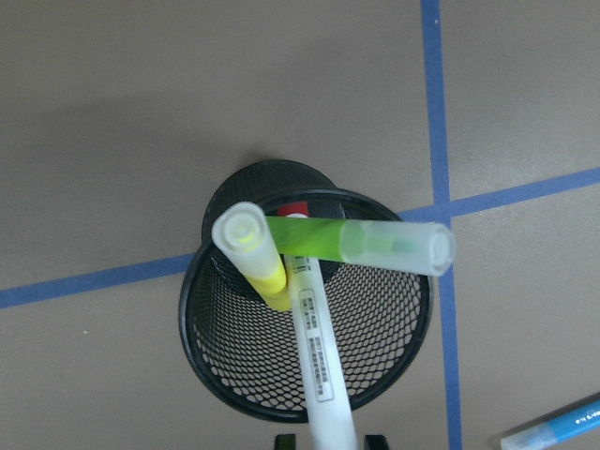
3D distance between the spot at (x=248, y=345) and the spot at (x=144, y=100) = 5 in
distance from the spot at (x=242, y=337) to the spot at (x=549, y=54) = 9 in
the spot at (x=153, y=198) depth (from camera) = 9 in
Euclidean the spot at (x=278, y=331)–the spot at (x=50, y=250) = 5 in
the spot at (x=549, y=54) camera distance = 9 in
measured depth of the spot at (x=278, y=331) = 8 in
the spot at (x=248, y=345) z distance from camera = 8 in
